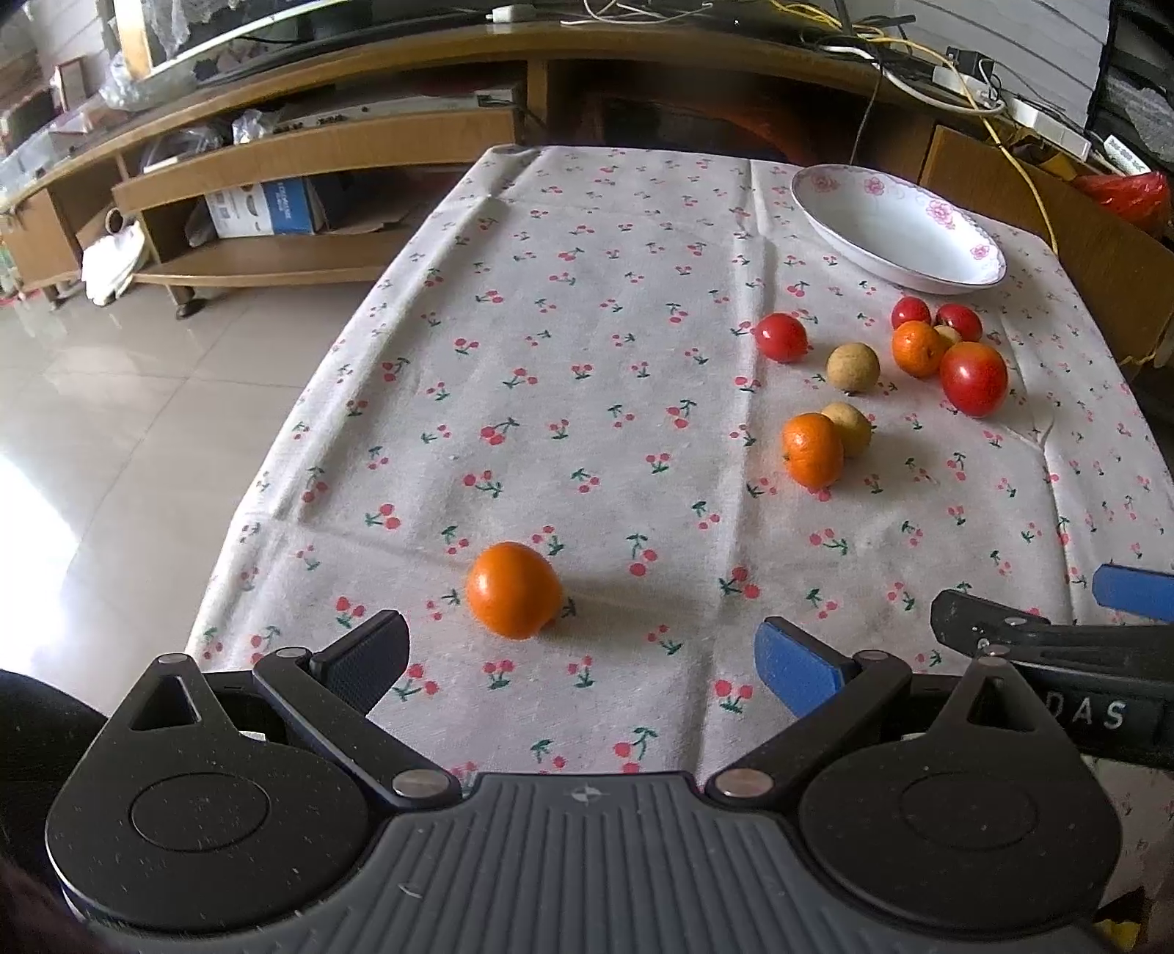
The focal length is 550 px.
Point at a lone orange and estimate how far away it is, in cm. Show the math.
Position in the image: (514, 600)
Opposite edges: (477, 556), (547, 625)
Span in the image = sqrt((547 - 477)^2 + (625 - 556)^2) = 98 px
Real span ≈ 3.4 cm
Distance from the camera = focal length * real span / span in the image = 550 * 3.4 / 98 = 19.1 cm
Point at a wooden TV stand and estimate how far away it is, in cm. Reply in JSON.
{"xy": [309, 140], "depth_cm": 46.1}
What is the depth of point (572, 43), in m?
0.383
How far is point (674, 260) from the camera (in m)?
0.335
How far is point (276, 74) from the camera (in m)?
0.413
